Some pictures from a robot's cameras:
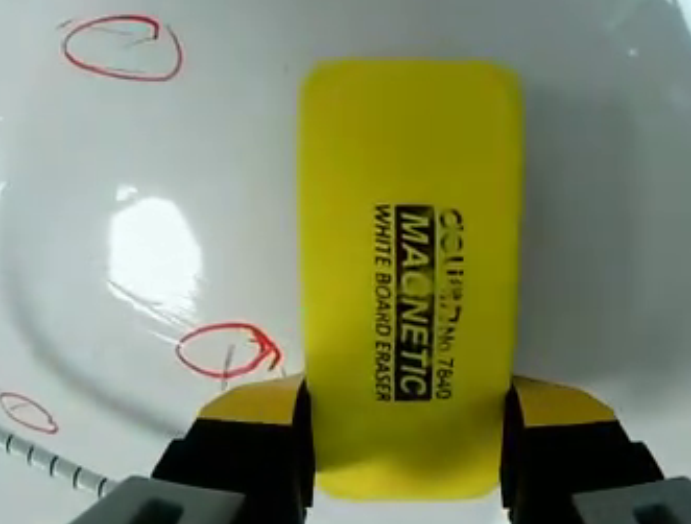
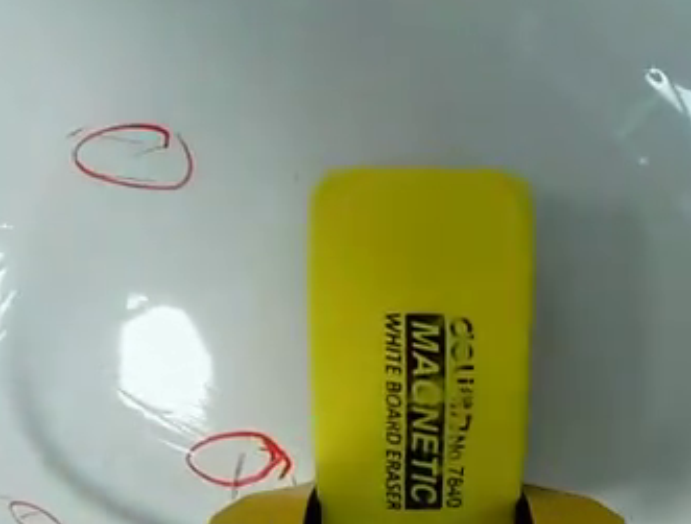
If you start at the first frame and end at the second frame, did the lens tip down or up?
up
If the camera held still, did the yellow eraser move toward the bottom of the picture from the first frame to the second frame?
yes
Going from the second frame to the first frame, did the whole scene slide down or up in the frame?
up
